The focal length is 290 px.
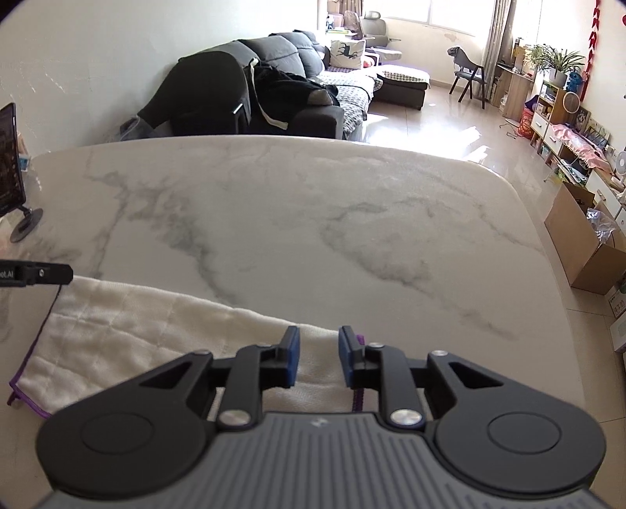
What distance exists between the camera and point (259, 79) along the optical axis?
3.386ft

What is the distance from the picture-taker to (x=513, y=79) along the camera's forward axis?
8.730 feet

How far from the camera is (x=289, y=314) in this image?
0.684ft

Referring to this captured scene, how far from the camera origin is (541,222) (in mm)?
1501

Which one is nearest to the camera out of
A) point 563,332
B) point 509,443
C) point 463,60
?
point 509,443

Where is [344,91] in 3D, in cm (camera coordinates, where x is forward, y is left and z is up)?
(180.4, -15.5, 120.3)

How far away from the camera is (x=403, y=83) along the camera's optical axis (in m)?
2.514

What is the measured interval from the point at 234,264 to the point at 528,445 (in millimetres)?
235

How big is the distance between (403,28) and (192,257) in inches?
188.18

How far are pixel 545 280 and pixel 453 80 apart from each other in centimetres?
457.3

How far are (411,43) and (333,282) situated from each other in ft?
15.489

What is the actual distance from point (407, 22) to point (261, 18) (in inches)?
113.86

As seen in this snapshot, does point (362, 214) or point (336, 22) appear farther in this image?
point (336, 22)

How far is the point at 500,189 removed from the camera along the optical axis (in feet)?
1.093

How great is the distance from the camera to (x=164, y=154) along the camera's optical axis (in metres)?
0.396

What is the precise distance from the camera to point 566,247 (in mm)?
1224

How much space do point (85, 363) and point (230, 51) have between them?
5.310ft

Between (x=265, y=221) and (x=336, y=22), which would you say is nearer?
(x=265, y=221)

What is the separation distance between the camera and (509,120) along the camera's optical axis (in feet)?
9.561

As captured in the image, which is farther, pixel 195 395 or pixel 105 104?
pixel 105 104

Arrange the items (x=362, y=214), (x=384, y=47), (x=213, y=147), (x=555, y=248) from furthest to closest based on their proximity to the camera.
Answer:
(x=384, y=47), (x=555, y=248), (x=213, y=147), (x=362, y=214)

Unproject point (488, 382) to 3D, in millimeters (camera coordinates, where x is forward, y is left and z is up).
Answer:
(64, -45, -32)

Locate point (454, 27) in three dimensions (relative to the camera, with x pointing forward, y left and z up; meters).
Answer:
(2.955, -1.972, 3.496)
